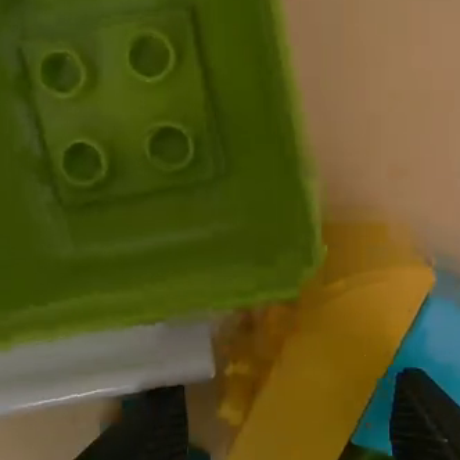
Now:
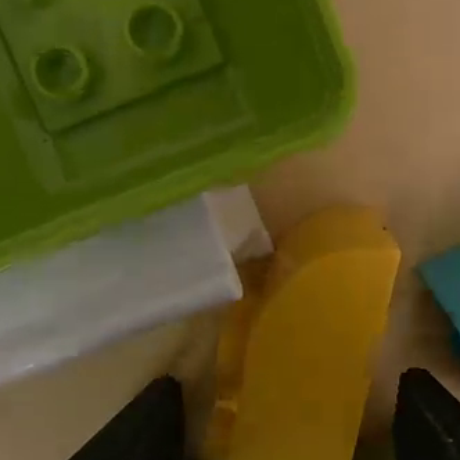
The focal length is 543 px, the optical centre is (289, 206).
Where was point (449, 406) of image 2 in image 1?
on the gripper
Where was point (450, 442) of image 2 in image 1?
on the gripper
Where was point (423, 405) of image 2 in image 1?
on the gripper
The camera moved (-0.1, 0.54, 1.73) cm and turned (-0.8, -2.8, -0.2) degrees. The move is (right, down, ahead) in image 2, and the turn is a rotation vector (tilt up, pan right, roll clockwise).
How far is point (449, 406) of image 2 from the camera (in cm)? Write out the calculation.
In image 1: it moves with the camera, so can't triangulate
Depth by eye ≈ 7.7 cm
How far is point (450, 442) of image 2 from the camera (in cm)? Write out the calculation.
In image 1: it moves with the camera, so can't triangulate
Depth by eye ≈ 6.7 cm
